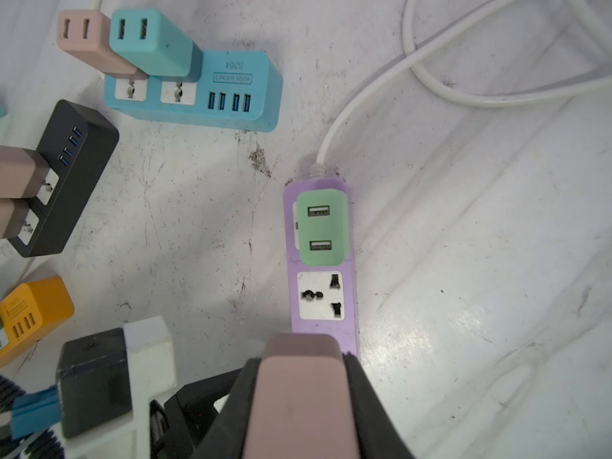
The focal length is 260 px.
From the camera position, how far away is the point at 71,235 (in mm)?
287

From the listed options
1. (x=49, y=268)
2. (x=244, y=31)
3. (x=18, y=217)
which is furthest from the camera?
(x=49, y=268)

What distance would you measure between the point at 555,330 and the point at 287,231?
201mm

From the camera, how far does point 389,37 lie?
0.655 feet

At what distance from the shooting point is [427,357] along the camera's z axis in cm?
21.0

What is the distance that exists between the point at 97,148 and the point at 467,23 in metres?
0.337

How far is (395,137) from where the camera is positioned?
0.204m

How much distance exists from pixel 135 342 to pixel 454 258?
0.213m

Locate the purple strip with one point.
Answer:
(323, 330)

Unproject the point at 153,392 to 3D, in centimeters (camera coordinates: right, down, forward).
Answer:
(-7.6, 7.6, 12.8)

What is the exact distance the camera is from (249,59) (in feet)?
0.635

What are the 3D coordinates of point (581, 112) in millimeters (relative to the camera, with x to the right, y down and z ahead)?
(185, -74, 177)

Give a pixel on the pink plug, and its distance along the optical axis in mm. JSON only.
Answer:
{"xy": [300, 397], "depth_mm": 69}

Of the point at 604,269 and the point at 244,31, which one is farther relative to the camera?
the point at 244,31

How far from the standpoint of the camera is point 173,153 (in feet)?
0.819

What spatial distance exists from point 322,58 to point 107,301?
1.050 ft

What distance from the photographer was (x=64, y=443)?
111 millimetres

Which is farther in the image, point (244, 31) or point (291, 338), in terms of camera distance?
point (244, 31)

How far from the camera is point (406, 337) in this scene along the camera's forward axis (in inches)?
8.35
